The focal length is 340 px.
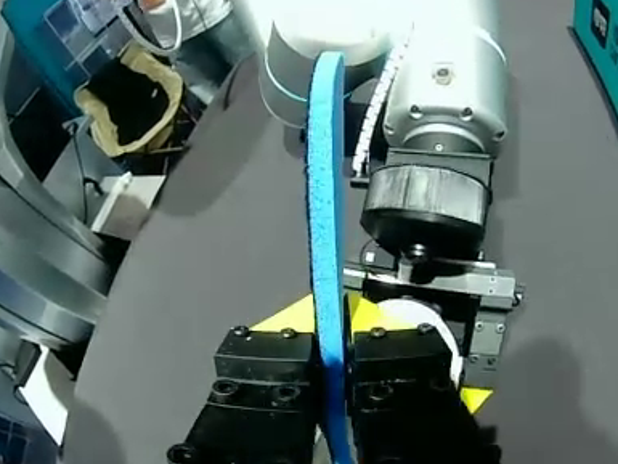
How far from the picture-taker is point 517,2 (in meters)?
0.405

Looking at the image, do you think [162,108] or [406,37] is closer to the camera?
[406,37]

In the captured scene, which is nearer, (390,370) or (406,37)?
(390,370)

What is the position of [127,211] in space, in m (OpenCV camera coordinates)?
(-0.530, -0.041, 0.896)

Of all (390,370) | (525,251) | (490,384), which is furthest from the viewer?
(525,251)

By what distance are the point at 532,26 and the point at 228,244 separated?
0.534 meters

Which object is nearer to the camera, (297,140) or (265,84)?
(265,84)

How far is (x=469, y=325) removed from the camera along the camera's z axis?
0.211 meters

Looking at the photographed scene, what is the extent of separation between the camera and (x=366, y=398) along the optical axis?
0.075m

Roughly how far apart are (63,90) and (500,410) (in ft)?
7.579

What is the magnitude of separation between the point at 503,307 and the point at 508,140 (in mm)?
206

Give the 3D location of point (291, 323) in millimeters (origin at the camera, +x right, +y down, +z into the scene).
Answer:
(-6, 29, 104)

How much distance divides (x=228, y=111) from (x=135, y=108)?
1.581m

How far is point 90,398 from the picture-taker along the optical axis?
337mm

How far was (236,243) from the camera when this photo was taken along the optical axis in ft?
1.226

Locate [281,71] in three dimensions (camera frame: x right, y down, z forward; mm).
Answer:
(-26, -140, 275)

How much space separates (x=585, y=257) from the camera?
0.218 m

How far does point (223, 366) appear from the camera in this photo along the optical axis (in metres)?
0.086

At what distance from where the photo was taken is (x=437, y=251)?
183 mm

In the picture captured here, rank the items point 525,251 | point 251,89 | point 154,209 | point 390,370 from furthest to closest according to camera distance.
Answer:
point 251,89, point 154,209, point 525,251, point 390,370

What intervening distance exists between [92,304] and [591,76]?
3.233ft

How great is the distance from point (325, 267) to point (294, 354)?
0.025m

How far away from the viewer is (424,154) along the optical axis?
7.98 inches
